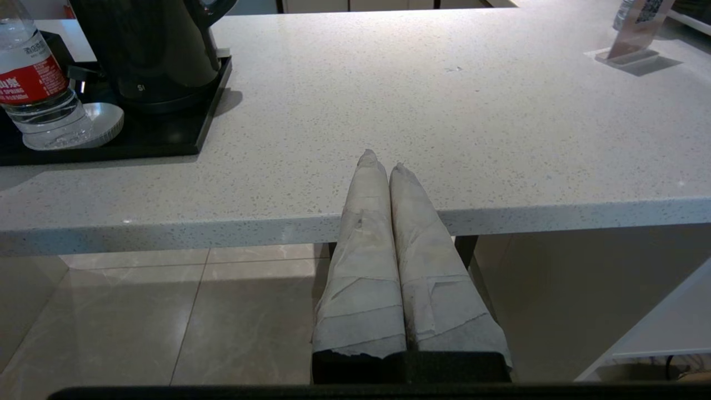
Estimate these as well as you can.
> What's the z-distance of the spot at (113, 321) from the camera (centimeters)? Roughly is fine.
113
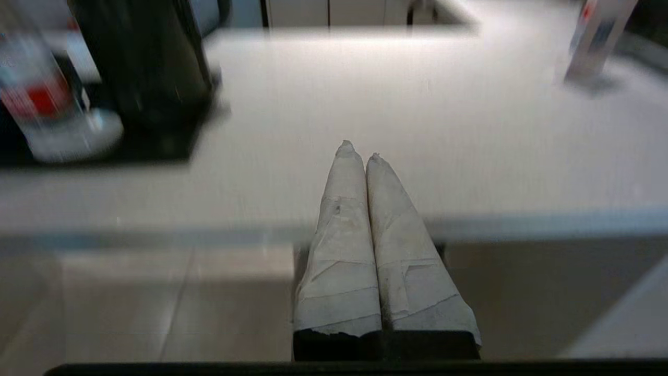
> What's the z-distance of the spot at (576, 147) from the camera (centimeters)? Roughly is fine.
43
